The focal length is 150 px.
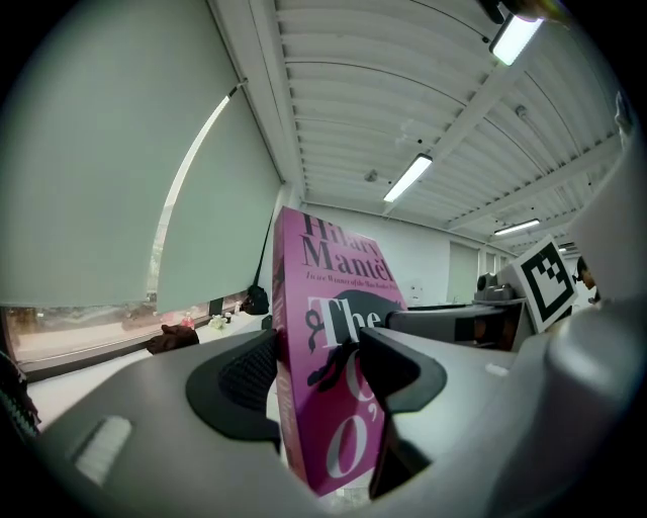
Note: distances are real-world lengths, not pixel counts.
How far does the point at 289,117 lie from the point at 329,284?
2.074m

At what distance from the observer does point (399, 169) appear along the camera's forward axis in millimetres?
2076

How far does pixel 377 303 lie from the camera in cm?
14.1

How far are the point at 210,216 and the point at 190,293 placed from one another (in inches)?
24.53

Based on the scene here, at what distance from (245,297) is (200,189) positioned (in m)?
1.629

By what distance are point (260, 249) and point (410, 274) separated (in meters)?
3.358

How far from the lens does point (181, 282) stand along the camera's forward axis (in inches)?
32.82

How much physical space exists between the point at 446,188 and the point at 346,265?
3.287m

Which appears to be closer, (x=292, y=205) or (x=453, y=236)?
(x=292, y=205)

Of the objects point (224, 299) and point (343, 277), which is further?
point (224, 299)

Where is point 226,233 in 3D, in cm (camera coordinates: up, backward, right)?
(20.1, -132.6, -85.8)

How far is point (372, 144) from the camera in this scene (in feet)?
5.740

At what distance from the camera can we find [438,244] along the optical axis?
11.286ft

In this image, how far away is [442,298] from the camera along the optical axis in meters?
3.227

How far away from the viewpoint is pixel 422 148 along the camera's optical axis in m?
1.543

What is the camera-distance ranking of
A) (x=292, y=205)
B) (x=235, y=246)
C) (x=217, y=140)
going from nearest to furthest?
(x=217, y=140) < (x=235, y=246) < (x=292, y=205)

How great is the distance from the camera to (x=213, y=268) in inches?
47.62

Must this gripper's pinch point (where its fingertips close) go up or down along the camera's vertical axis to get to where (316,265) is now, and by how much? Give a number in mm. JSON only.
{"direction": "up", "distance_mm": 44}

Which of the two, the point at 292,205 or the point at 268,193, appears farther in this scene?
the point at 292,205

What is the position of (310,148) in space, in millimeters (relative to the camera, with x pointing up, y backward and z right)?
(1614, -2047, -94)

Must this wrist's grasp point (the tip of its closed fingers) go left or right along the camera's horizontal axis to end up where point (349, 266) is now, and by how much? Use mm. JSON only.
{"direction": "right", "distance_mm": 24}

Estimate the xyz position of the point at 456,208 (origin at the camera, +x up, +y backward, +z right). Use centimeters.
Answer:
(100.9, -262.0, 309.3)

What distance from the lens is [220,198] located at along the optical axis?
3.713ft

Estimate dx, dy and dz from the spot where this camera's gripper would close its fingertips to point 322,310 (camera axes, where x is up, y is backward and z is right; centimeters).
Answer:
(1.0, -0.6, -0.3)

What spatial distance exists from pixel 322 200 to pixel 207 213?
281.2 cm

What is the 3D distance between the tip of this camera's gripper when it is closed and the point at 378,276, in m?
0.084

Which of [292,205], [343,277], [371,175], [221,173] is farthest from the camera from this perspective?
[292,205]
